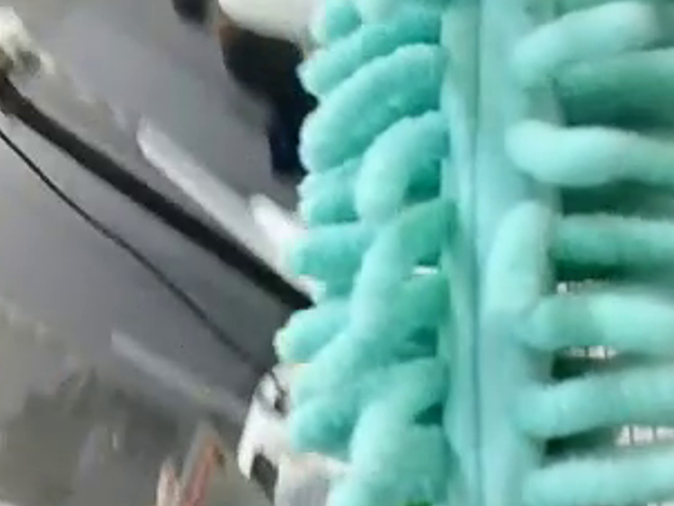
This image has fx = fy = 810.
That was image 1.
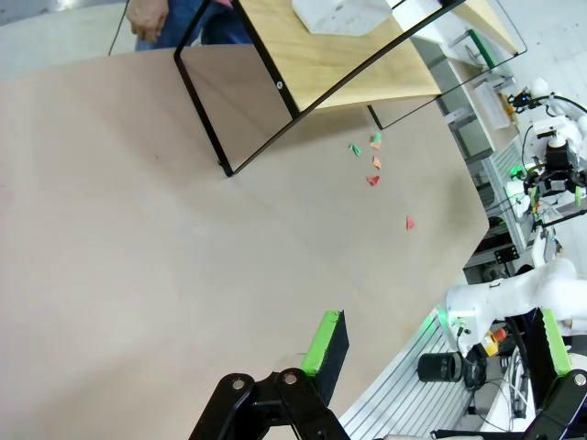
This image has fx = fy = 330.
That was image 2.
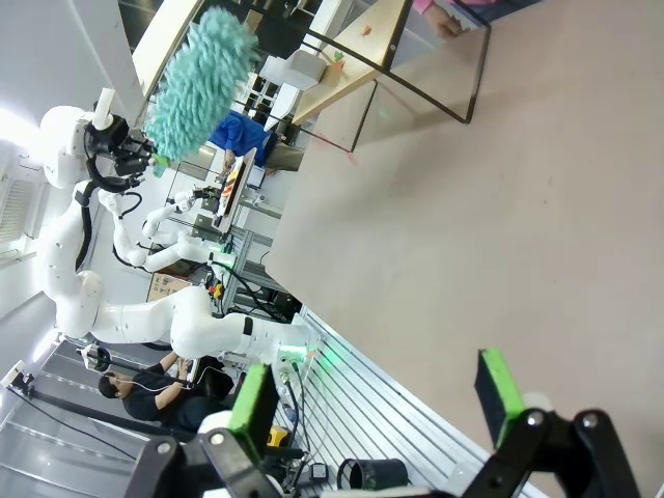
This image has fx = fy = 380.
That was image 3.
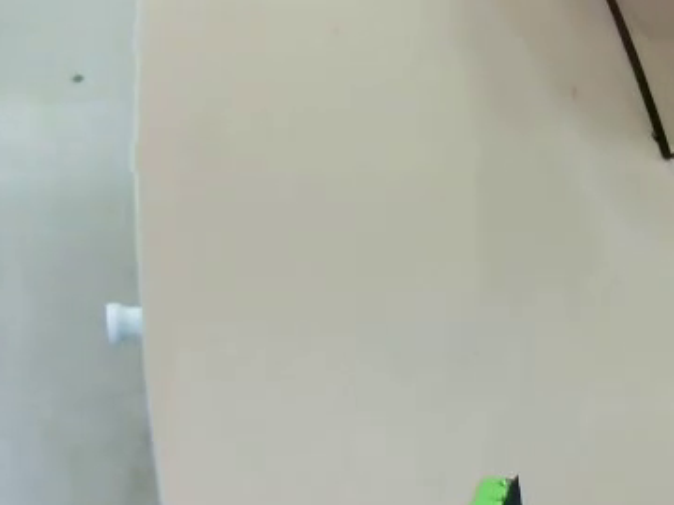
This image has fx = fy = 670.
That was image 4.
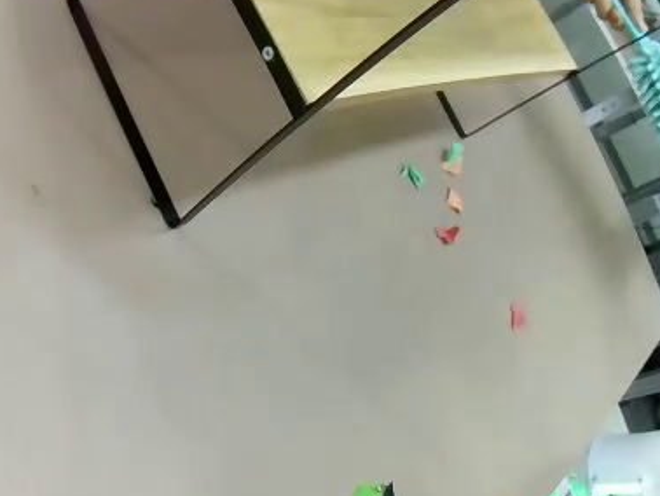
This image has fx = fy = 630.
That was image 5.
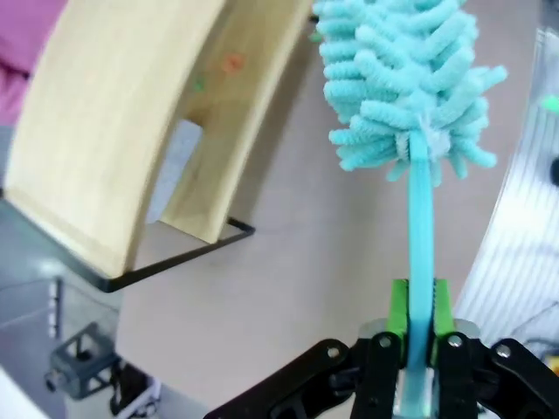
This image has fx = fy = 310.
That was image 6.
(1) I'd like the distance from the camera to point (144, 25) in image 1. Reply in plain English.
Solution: It's 399.8cm away.
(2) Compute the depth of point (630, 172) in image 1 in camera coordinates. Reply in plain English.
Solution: The camera is 9.3cm from point (630, 172) in image 1.
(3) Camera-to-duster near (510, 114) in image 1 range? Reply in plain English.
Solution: I'd say 9.5cm.
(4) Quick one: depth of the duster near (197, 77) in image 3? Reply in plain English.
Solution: Looks like 40.6cm.
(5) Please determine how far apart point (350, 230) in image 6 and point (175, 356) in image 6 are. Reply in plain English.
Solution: It's about 38.7cm.
